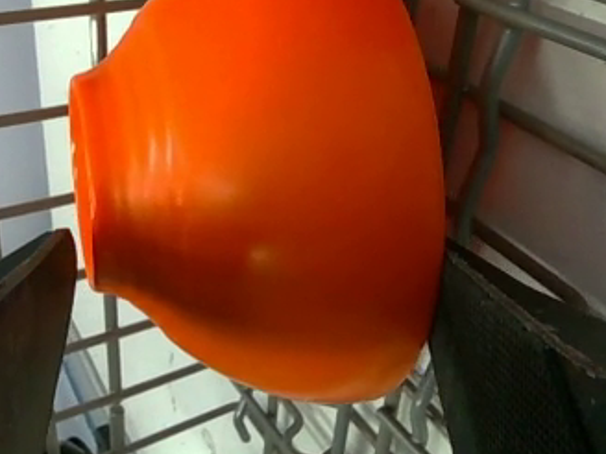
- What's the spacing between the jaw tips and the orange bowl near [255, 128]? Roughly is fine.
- 4 cm.
